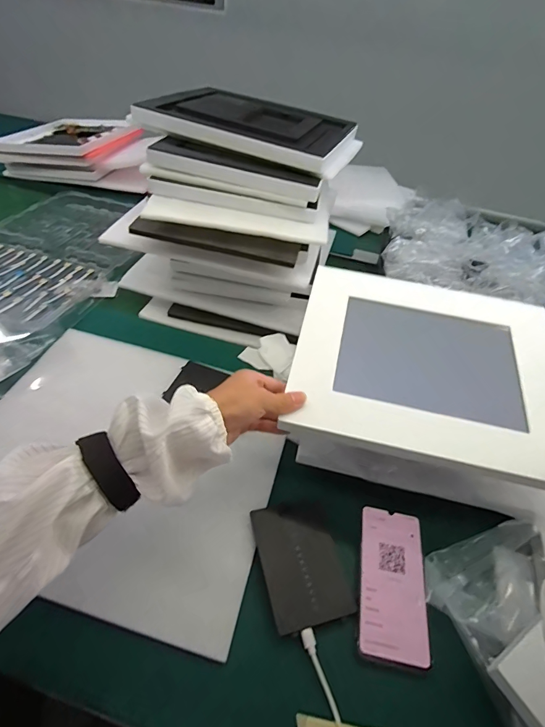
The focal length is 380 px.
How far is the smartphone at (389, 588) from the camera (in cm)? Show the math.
Edges: (399, 512), (395, 665)
Actual size across the view ≈ 15.9 cm
Apparent size = √((399 − 395)² + (665 − 512)²) = 153 px
Depth = focal length × actual size ÷ apparent size = 380 × 15.9 ÷ 153 = 39.5 cm
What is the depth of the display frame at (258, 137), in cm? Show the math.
Edges: (140, 102), (342, 153)
Actual size across the view ≈ 34.1 cm
Apparent size = √((342 − 140)² + (153 − 102)²) = 208 px
Depth = focal length × actual size ÷ apparent size = 380 × 34.1 ÷ 208 = 62.3 cm
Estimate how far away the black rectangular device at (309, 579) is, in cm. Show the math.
Edges: (286, 506), (317, 626)
Actual size across the view ≈ 13.0 cm
Apparent size = √((317 − 286)² + (626 − 506)²) = 124 px
Depth = focal length × actual size ÷ apparent size = 380 × 13.0 ÷ 124 = 39.8 cm
